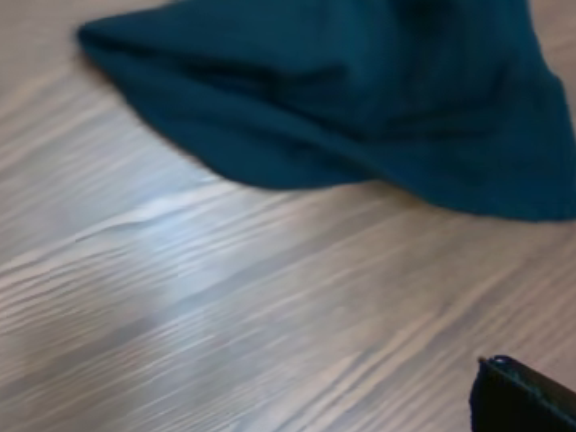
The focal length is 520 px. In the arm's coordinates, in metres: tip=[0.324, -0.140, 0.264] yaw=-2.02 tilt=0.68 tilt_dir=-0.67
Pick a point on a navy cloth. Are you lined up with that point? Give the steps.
Navy cloth: pixel (348, 69)
Where the gripper would land if lowered straight down: (157, 318)
Offset right in the picture ≈ 0.143 m
Offset up in the picture ≈ 0.192 m
Picture right, in the arm's axes = (cos(yaw), sin(yaw)) = (cos(-2.02), sin(-2.02)) = (-0.434, -0.901)
Picture up, in the arm's axes = (-sin(yaw), cos(yaw)) = (0.901, -0.434)
Move = offset right × picture right + offset up × picture up = 0.143 × (-0.434, -0.901) + 0.192 × (0.901, -0.434) = (0.111, -0.212) m
New position = tip + move = (0.324, -0.140) + (0.111, -0.212) = (0.435, -0.352) m
Length of the move = √(0.111² + (-0.212)²) = 0.239 m
Lined up (within 0.02 m)? 0.239 ≥ 0.02, so no
